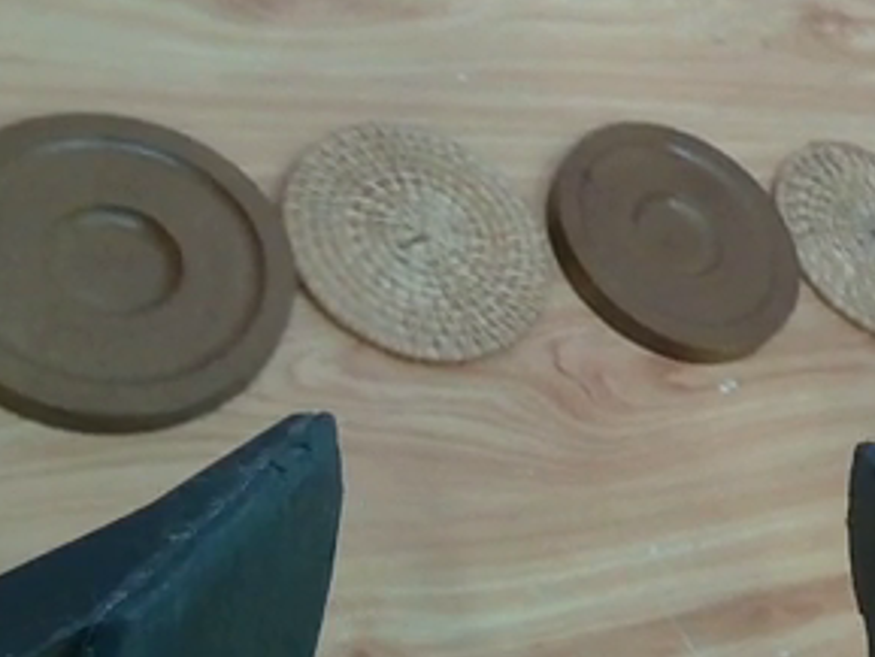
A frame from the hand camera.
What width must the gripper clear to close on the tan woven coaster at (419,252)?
100mm

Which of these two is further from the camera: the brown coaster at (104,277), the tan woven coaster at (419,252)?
the tan woven coaster

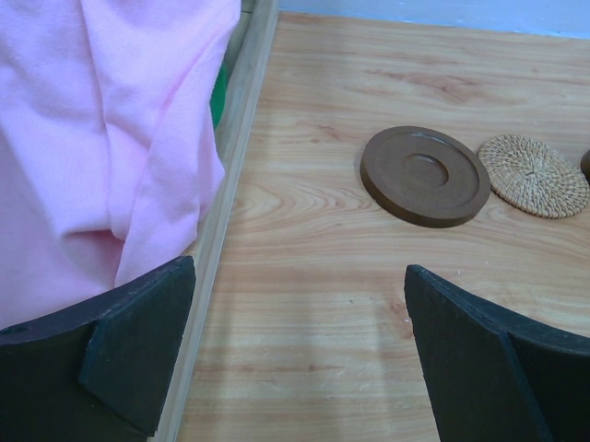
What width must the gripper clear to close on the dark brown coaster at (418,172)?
106mm

